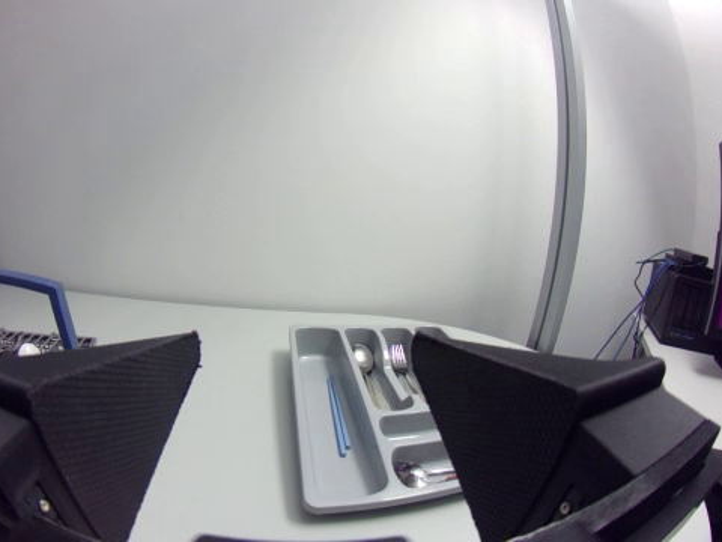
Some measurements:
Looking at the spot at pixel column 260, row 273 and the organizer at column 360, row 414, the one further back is the spot at pixel column 260, row 273.
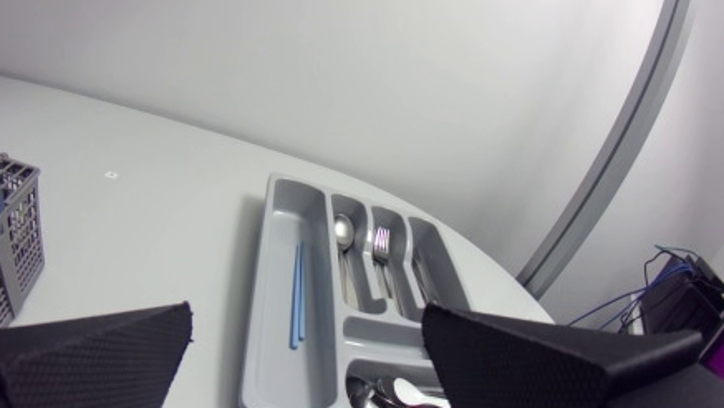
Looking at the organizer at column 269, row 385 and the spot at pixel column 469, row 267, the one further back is the spot at pixel column 469, row 267.
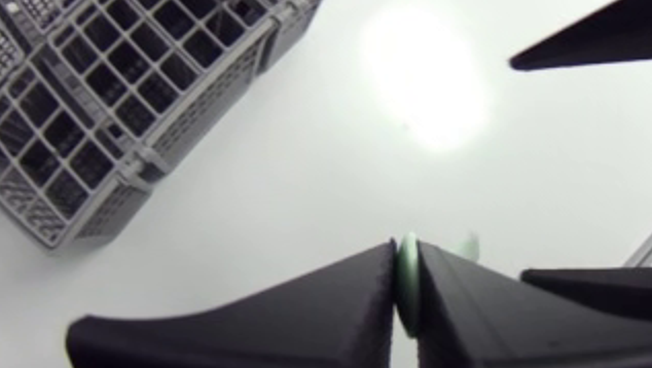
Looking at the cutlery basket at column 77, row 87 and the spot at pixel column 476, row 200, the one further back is the spot at pixel column 476, row 200.
